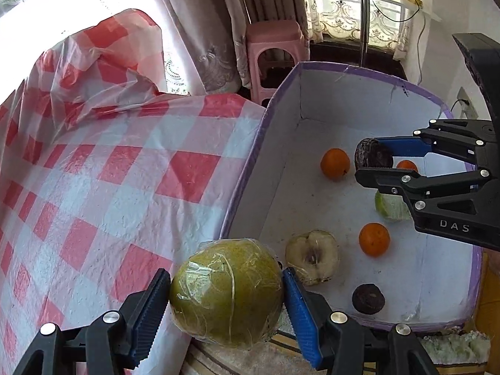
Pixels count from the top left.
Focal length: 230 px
Prompt: Give me the depth of the halved pale fruit near (313, 256).
Options: 0.079 m | 0.137 m | 0.236 m | 0.046 m
Response: 0.236 m

Prompt: is the large green plastic-wrapped fruit near (227, 295) thinner than 0.07 m across
Options: Yes | No
Response: Yes

Prompt: So how far is the halved pale fruit near (313, 256) from the pink stool near (273, 40)?
Options: 10.069 m | 1.034 m | 4.716 m | 2.209 m
Response: 1.034 m

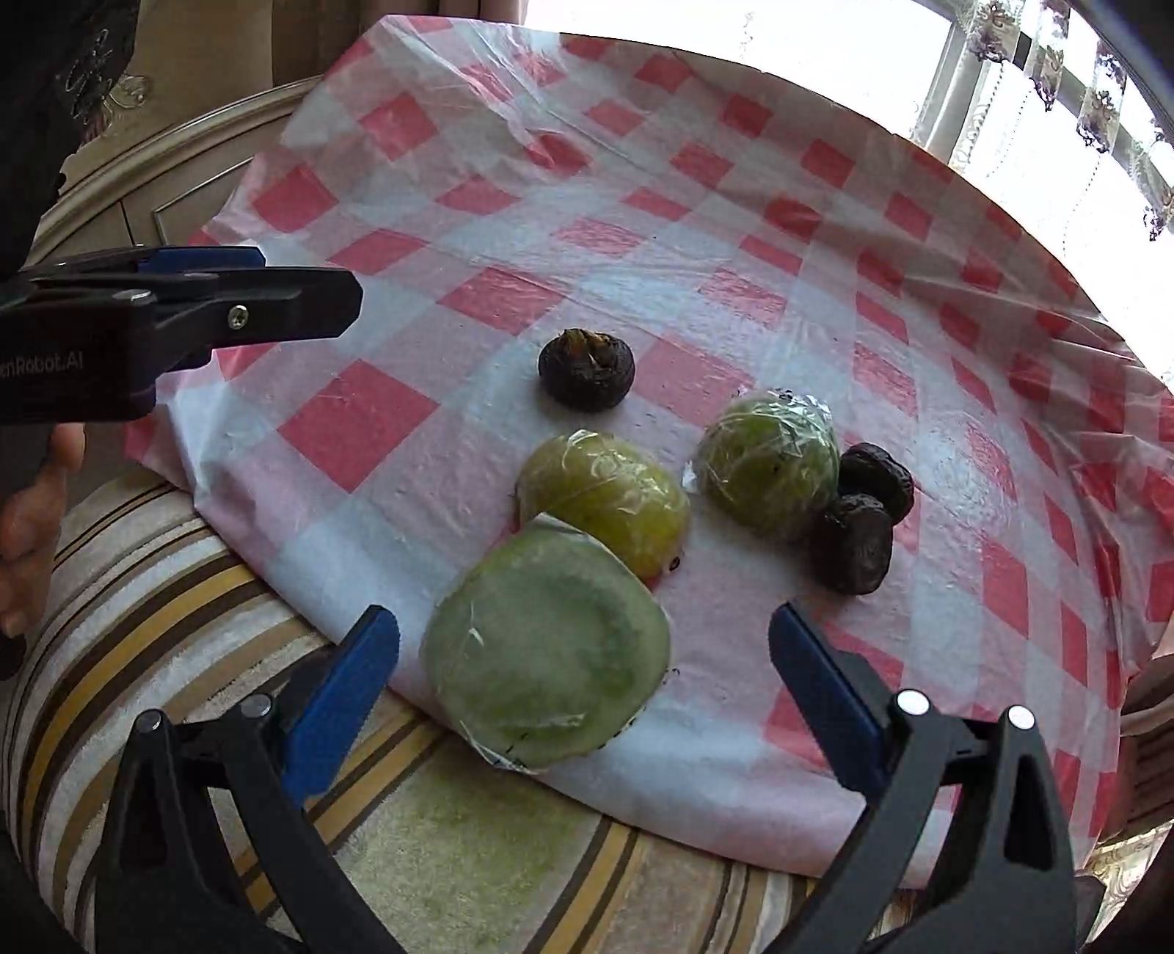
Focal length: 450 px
Prompt: Give me the depth of the yellow-green wrapped fruit near (610, 500).
Options: 0.138 m | 0.063 m
Response: 0.138 m

Prompt: So how far is the red-and-white checked cloth near (734, 243) from the yellow-green wrapped fruit near (610, 500)?
Options: 0.175 m | 0.312 m | 0.985 m | 0.554 m
Response: 0.312 m

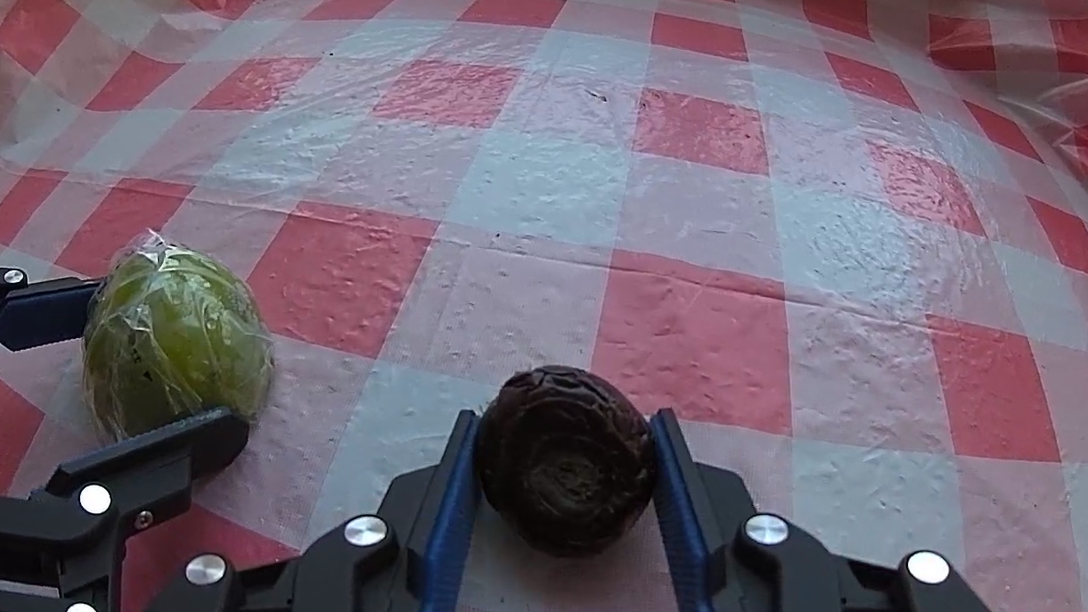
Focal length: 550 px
Prompt: Give me the depth of the dark wrinkled fruit.
Options: 0.154 m | 0.230 m | 0.104 m | 0.343 m
Response: 0.104 m

